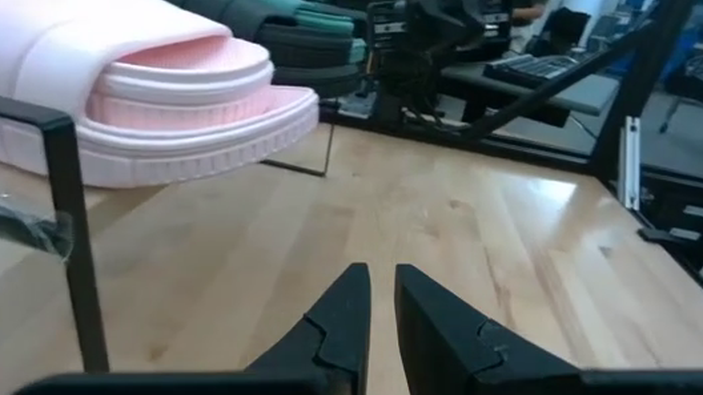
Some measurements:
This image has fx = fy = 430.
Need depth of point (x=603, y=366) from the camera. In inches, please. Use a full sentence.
Point (x=603, y=366) has a depth from the camera of 12.6 in.
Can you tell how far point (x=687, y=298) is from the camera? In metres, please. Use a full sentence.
The z-distance from the camera to point (x=687, y=298) is 0.429 m.
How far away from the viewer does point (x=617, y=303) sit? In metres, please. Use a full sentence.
Along the camera's viewing axis, point (x=617, y=303) is 0.399 m out.
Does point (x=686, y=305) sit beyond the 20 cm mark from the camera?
Yes.
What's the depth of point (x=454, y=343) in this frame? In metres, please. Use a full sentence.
The distance from the camera to point (x=454, y=343) is 0.066 m.
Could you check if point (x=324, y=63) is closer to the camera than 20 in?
Yes.
